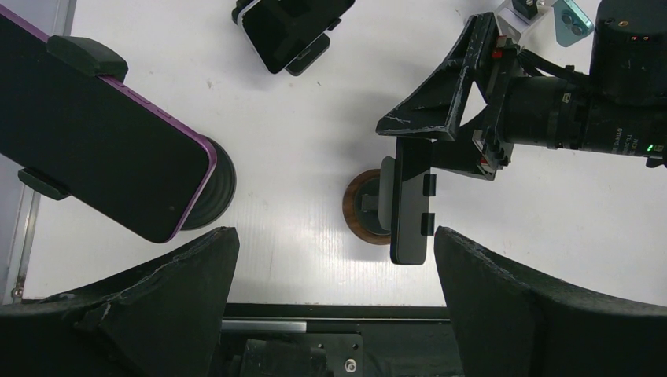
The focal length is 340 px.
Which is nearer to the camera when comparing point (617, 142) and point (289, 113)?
point (617, 142)

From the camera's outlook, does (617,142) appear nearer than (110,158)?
No

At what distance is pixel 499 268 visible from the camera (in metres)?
0.094

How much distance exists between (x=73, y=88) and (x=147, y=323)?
14.4cm

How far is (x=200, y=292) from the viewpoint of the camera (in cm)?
10.9

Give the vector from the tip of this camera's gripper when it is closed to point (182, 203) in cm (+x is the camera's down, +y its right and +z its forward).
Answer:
(-1.2, -8.2, 3.2)

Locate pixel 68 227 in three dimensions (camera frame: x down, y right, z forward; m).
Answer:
(0.038, -0.293, 0.366)

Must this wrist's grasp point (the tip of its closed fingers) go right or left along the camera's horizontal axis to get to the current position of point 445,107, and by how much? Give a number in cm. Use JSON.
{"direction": "right", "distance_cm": 8.8}

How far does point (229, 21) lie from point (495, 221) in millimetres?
431

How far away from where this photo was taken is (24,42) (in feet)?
0.519

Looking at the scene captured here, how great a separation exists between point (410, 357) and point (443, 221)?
0.171 m

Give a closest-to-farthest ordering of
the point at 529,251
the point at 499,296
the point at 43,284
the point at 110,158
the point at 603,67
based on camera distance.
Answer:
the point at 499,296
the point at 110,158
the point at 603,67
the point at 43,284
the point at 529,251

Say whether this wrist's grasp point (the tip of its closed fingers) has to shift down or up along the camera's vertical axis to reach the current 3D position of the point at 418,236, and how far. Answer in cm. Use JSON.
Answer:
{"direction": "down", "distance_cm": 2.6}

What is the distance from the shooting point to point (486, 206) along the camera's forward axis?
45.0cm

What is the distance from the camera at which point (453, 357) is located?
0.414 meters

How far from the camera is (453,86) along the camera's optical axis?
0.276 metres

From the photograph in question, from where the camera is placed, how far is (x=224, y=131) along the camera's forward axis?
1.342 ft

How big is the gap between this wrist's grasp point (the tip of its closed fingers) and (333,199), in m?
0.269

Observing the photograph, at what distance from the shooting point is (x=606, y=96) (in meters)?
0.230

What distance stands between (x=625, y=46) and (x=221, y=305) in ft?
0.860

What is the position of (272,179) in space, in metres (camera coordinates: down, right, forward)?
(-0.015, -0.078, 0.410)

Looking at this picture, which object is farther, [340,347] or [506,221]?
[506,221]

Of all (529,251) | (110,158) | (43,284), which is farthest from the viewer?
(529,251)

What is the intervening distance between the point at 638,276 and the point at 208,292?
59.2cm

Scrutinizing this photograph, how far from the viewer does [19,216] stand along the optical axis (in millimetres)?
363

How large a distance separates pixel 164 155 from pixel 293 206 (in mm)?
242

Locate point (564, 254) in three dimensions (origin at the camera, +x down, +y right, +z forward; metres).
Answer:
(0.085, 0.308, 0.459)
